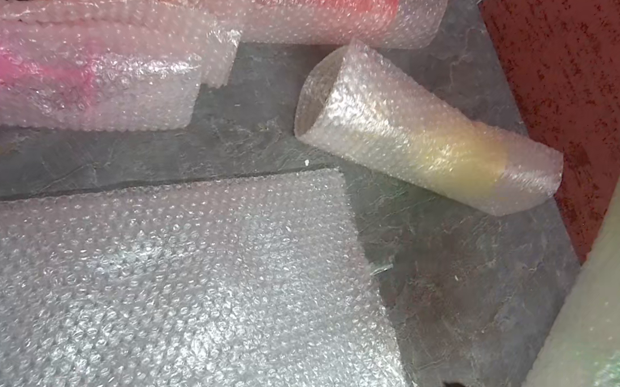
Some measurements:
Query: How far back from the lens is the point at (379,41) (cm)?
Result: The point at (379,41) is at a depth of 50.8 cm.
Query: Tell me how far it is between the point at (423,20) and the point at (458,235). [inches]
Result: The distance of the point at (423,20) from the point at (458,235) is about 10.3 in.
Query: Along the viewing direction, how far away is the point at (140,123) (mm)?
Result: The point at (140,123) lies at roughly 310 mm from the camera.
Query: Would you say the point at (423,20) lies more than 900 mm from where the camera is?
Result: No.
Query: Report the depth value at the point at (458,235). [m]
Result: The point at (458,235) is at a depth of 0.532 m.
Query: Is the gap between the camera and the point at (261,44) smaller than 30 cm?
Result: No.
